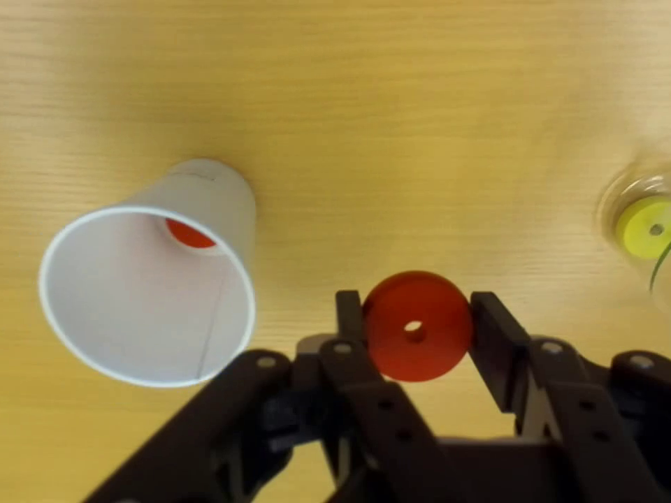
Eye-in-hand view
### Tell me the distance from the camera to the white cup at (147, 300). [centimetres] Reply in plain English.
It's roughly 26.8 centimetres from the lens.

### Is distance camera to pixel (211, 408) smaller than 4 centimetres?
no

### Estimate the real-world distance between the white cup at (147, 300) and pixel (355, 260). [centimetres] Reply in plain English.
Roughly 12.6 centimetres in a straight line.

### What's the distance from my viewpoint to pixel (355, 260)? [centimetres] Reply in plain English.
I'd say 32.3 centimetres.

### Tell me which of pixel (158, 40) and pixel (534, 245) sits nearer to the lens. Reply in plain English.
It looks like pixel (158, 40) is nearer.

### Has pixel (255, 154) got more than 46 centimetres of space between it and the camera?
no

### Range to pixel (81, 263)? [centimetres] Reply in plain English.
Around 23.2 centimetres.

